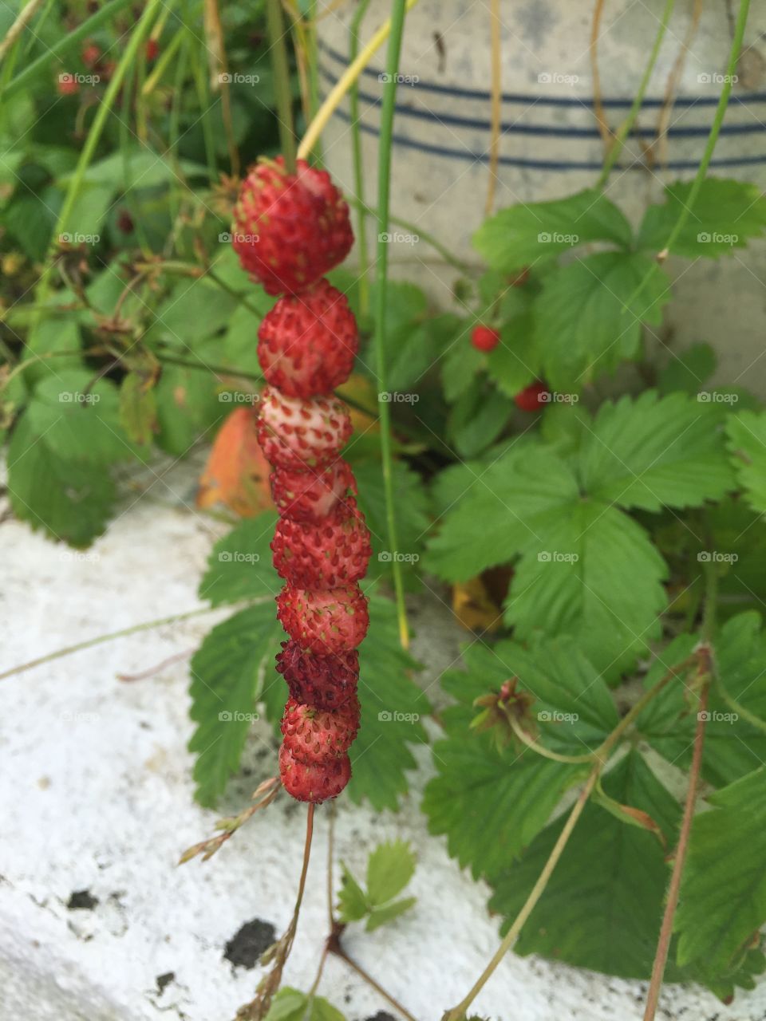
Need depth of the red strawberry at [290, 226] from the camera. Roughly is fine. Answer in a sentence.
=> It's about 162 mm away.
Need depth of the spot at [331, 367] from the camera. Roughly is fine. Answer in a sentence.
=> It's about 168 mm away.
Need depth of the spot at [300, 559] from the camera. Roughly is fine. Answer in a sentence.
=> It's about 182 mm away.
